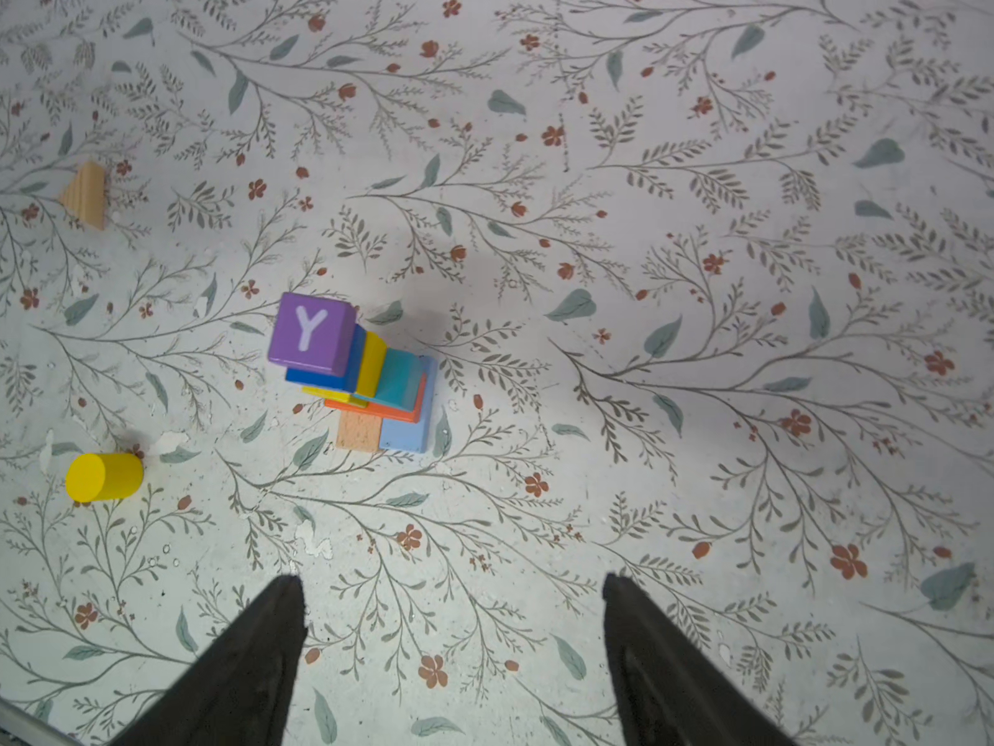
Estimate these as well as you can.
gripper needs to line up with the triangle at column 82, row 198. which way should it move sideways, left or right? Left
Tell me whether the triangle at column 82, row 198 needs to go down or up in the image to reach the yellow cylinder at column 104, row 475. Down
For alignment with the gripper, which side of the frame should the yellow cylinder at column 104, row 475 be shifted toward? Right
